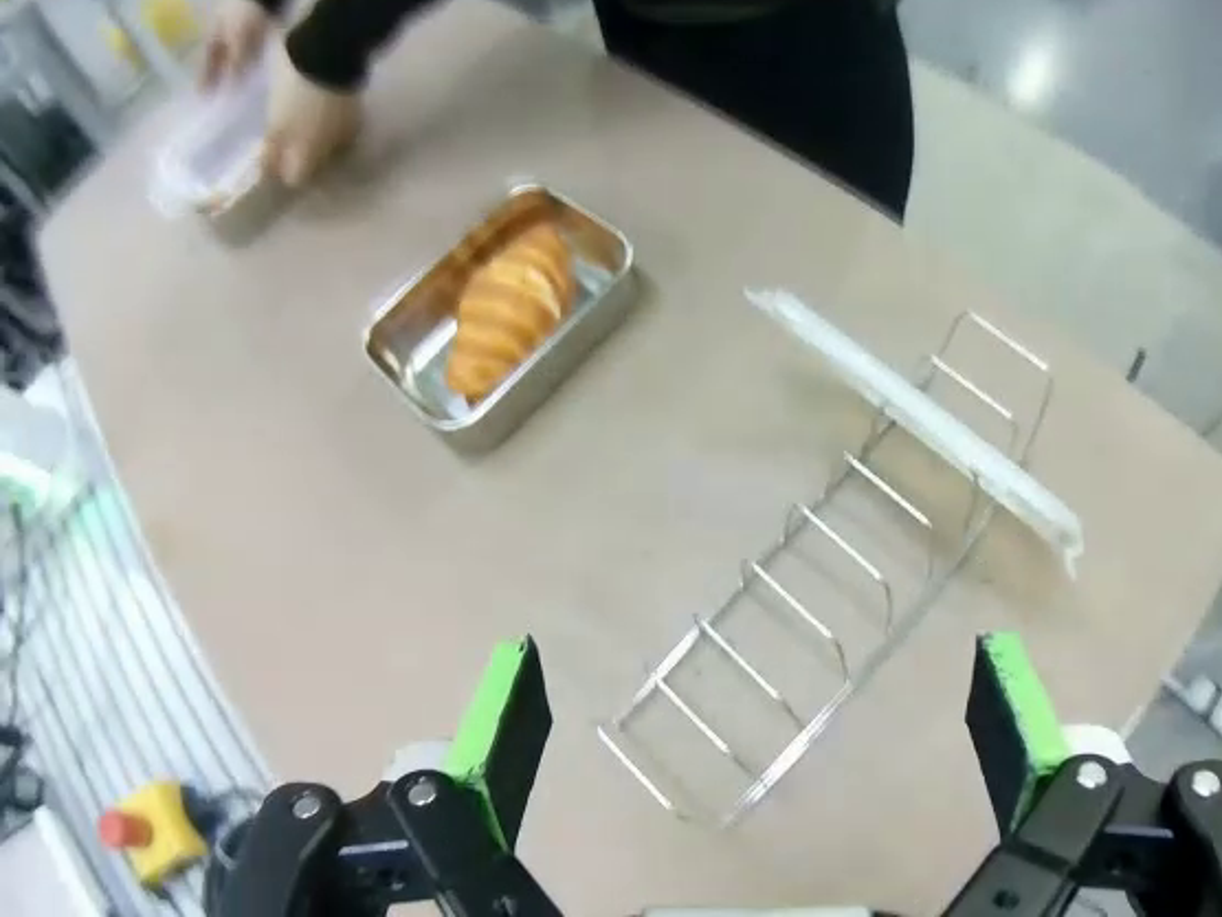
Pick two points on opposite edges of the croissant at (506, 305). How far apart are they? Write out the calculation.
Physical size ≈ 12.6 cm
Edge pixels: (446, 367), (565, 247)
Size in pixels = √((565 - 446)² + (367 - 247)²) = 169 px
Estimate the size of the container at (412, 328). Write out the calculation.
Physical size ≈ 19.6 cm
Edge pixels: (409, 406), (597, 218)
Size in pixels = √((597 - 409)² + (406 - 218)²) = 266 px
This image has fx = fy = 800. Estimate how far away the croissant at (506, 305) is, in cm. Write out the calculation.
Depth = focal length · physical size / size in pixels = 800 · 12.6 / 169 = 59.6 cm
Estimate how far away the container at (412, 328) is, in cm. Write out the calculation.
Depth = focal length · physical size / size in pixels = 800 · 19.6 / 266 = 58.9 cm
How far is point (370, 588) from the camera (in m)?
0.508
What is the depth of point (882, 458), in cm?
50.3
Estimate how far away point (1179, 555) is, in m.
0.445
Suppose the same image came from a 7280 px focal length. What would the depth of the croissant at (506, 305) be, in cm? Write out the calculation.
Depth = focal length · physical size / size in pixels = 7280 · 12.6 / 169 = 542.8 cm
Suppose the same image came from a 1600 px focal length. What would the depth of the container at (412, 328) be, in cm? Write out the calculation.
Depth = focal length · physical size / size in pixels = 1600 · 19.6 / 266 = 117.9 cm
